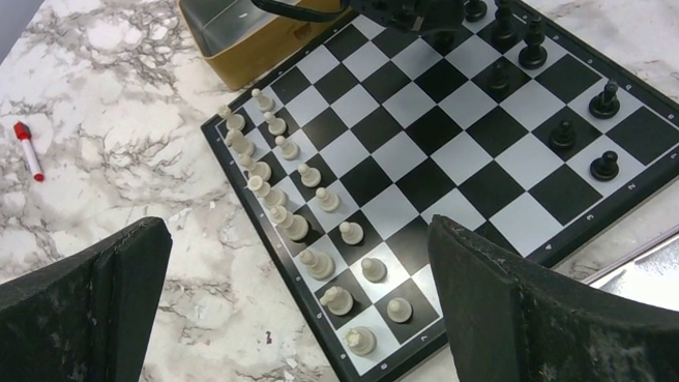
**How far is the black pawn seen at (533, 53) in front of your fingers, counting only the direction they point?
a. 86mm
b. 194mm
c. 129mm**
b.

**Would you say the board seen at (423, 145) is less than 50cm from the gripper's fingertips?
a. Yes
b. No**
a.

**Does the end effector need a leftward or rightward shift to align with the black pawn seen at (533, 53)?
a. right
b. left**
a.

